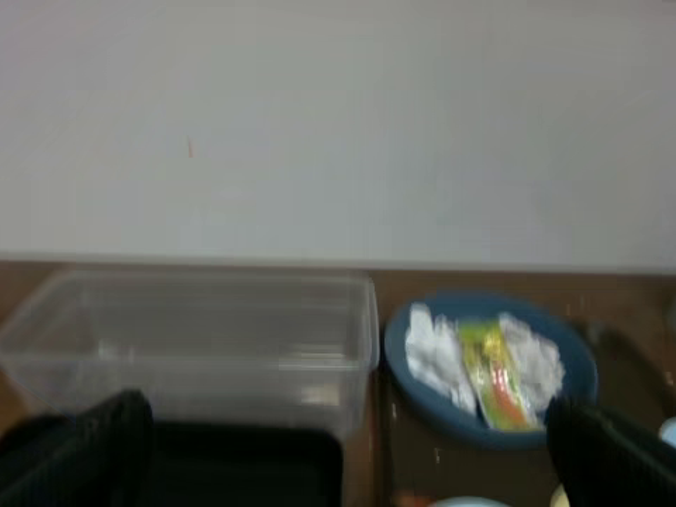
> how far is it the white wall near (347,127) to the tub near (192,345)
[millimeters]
321 mm
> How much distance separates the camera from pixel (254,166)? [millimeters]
609 mm
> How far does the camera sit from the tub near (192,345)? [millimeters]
499 mm
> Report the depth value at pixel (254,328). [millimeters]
490 mm
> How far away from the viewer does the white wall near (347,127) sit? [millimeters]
581 mm
